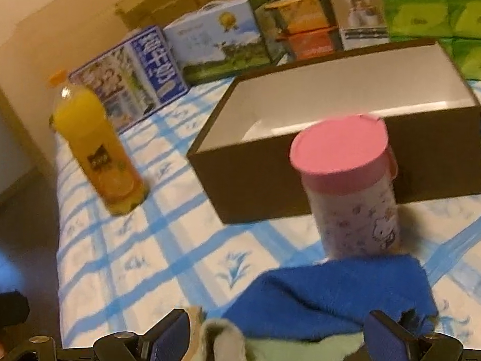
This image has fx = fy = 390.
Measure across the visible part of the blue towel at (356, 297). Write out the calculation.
Real span ≈ 18.4 cm
Endpoints: (230, 305), (431, 293)
Apparent span = √((431 − 230)² + (305 − 293)²) = 201 px
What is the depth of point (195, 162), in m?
0.450
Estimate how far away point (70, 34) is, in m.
1.360
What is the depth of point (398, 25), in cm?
62.8
